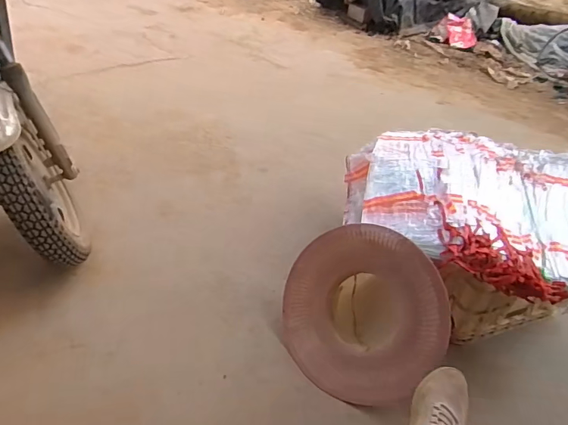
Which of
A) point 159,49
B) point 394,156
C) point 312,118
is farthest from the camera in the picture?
point 159,49

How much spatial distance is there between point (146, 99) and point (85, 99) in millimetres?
283

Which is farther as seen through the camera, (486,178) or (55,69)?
(55,69)

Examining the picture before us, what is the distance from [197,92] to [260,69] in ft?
1.153

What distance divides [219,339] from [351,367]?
0.333 metres

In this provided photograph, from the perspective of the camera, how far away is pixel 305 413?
0.978 metres

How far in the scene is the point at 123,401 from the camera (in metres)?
0.937

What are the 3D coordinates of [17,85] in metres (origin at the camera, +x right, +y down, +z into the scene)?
(-0.627, -0.301, 1.015)

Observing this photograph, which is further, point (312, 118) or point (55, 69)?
point (55, 69)

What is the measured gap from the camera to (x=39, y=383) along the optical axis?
2.974 ft

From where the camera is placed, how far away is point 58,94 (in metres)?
2.062

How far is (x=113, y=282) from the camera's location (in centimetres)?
110.3

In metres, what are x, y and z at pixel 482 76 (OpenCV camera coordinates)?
(1.058, -0.730, 2.295)

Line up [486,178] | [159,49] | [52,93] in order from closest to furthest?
[486,178] → [52,93] → [159,49]

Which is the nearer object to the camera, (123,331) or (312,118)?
(123,331)

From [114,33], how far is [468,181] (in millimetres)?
2262

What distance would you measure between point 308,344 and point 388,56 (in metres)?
2.009

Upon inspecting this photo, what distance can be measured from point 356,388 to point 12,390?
723mm

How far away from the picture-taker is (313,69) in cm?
228.6

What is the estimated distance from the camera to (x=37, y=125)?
41.94 inches

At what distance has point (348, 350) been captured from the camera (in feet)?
3.264

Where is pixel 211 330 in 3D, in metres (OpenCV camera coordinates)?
(-0.182, 0.297, 1.090)

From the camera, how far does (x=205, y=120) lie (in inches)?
79.22
